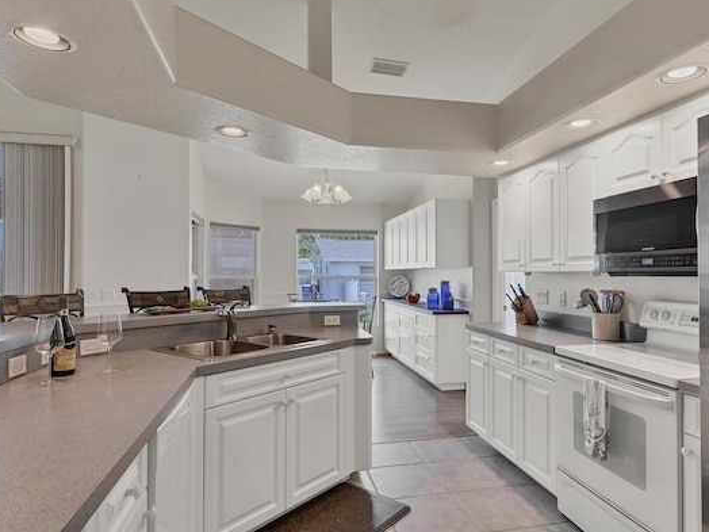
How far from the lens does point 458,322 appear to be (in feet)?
16.8

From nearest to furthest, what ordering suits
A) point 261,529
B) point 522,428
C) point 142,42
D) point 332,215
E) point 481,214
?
point 142,42 → point 261,529 → point 522,428 → point 481,214 → point 332,215

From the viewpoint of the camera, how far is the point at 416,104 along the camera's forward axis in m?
2.89

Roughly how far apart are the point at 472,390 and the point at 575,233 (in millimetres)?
1415

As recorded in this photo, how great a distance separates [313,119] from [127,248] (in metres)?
2.71

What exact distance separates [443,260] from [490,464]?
260 centimetres

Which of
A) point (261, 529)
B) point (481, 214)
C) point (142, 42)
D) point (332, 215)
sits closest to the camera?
point (142, 42)

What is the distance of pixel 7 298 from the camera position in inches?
114

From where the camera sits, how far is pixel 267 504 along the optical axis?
7.39 ft

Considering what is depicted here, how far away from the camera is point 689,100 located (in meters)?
2.02

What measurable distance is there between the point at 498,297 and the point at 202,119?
3.75m

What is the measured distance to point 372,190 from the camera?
6890 mm

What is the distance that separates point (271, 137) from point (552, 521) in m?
2.63

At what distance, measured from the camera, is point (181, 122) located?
7.91 ft

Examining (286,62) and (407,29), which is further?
(407,29)

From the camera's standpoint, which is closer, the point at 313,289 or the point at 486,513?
the point at 486,513

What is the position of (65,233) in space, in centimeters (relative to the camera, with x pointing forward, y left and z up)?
(407, 253, 28)

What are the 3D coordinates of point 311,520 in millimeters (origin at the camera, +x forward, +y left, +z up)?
(2435, 227, -1374)

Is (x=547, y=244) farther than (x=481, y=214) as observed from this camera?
No

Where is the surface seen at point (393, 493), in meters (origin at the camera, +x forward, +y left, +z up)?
(2.72, -0.24, -1.38)

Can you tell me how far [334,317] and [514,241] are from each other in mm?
1534

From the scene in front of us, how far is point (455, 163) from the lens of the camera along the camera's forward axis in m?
3.28

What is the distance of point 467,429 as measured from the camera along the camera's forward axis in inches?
149
